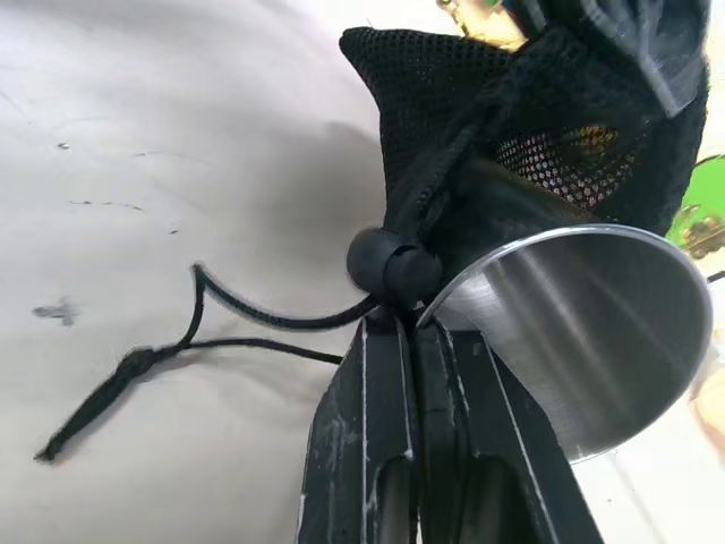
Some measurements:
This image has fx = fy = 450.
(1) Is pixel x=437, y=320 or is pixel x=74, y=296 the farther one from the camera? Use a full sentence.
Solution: Of pixel x=437, y=320 and pixel x=74, y=296, the one sitting further away is pixel x=74, y=296.
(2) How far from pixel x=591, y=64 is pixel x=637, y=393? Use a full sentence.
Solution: Pixel x=637, y=393 and pixel x=591, y=64 are 72 mm apart.
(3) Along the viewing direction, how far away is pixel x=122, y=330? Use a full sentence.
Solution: The distance between the camera and pixel x=122, y=330 comes out to 113 mm.
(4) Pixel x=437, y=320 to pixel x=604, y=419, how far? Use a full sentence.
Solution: Pixel x=437, y=320 and pixel x=604, y=419 sit about 52 mm from each other.
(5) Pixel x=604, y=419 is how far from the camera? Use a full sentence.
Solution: In camera coordinates, pixel x=604, y=419 has a depth of 101 mm.
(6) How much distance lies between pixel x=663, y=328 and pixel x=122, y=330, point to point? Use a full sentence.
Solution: The 3D distance between pixel x=663, y=328 and pixel x=122, y=330 comes to 123 mm.
